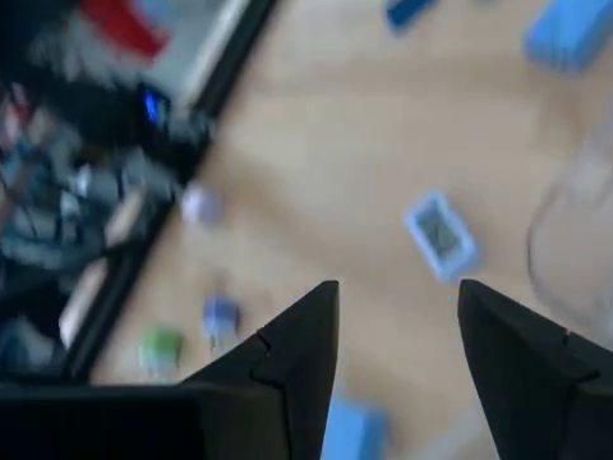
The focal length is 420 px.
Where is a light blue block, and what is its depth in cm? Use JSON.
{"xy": [436, 225], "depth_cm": 31.7}
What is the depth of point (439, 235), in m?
0.312
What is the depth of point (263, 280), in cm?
43.5
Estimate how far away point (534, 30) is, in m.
0.310
